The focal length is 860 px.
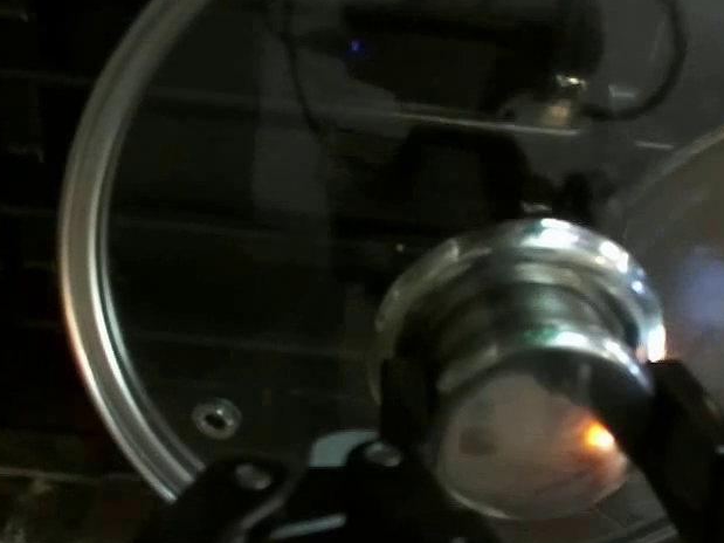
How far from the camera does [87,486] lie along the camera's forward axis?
1.472ft

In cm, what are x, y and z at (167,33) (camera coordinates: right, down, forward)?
(-3.8, -4.6, 17.1)

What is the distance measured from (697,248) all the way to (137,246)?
0.128 meters

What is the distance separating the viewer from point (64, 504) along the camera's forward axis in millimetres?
438

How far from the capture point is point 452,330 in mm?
163

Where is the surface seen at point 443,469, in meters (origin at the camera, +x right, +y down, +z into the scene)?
(0.015, 0.037, 0.159)

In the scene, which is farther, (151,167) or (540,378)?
(151,167)

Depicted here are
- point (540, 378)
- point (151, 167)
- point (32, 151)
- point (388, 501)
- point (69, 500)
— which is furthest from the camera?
point (69, 500)

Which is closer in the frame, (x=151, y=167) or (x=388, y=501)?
(x=388, y=501)

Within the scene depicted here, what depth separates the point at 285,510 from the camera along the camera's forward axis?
4.49 inches

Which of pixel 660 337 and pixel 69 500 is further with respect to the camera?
pixel 69 500

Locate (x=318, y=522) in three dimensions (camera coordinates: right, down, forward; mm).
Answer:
(-6, 34, 115)

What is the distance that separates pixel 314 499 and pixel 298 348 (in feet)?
0.302

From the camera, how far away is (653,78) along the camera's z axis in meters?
0.180

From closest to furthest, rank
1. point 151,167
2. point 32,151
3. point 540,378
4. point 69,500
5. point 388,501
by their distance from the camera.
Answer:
point 388,501
point 540,378
point 151,167
point 32,151
point 69,500

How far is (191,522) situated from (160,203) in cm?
10.1

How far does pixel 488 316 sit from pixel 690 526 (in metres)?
0.050

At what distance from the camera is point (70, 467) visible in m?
0.451

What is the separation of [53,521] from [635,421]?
0.358m

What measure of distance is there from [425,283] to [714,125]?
71 millimetres

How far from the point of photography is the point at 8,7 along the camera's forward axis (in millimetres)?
292

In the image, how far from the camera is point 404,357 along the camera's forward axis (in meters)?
0.172

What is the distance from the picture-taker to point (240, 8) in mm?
170
